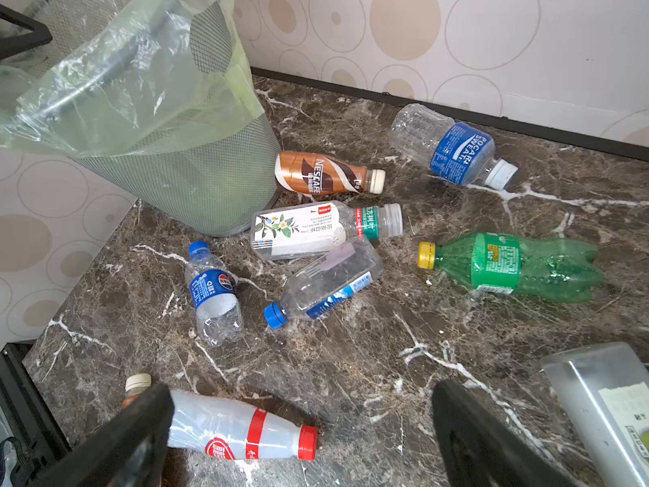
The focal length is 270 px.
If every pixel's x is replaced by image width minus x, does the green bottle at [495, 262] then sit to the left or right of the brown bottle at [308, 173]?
left
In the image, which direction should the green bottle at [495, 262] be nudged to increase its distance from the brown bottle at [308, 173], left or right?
right
